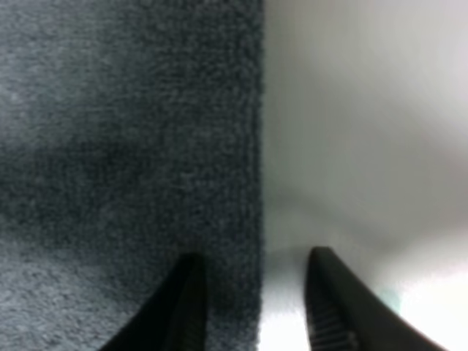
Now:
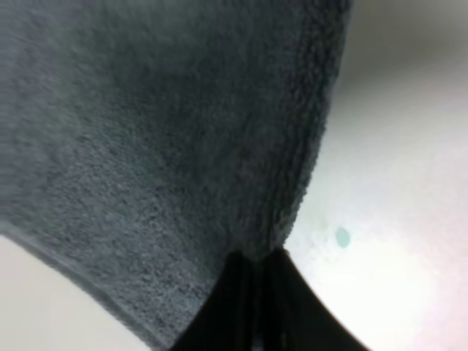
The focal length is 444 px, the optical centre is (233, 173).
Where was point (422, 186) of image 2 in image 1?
out of view
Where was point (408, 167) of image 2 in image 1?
out of view
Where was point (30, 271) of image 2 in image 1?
out of view
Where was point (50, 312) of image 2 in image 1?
out of view
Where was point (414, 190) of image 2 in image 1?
out of view
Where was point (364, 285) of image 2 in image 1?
out of view
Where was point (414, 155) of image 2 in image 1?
out of view
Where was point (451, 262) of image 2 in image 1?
out of view
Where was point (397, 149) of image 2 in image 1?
out of view
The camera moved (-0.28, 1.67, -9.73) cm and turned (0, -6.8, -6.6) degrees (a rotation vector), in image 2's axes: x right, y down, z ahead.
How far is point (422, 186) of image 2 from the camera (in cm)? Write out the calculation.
Same point in image 1: out of view, so can't triangulate
Depth ≈ 18.6 cm
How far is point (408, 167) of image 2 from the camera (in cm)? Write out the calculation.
Same point in image 1: out of view, so can't triangulate
Depth ≈ 18.5 cm
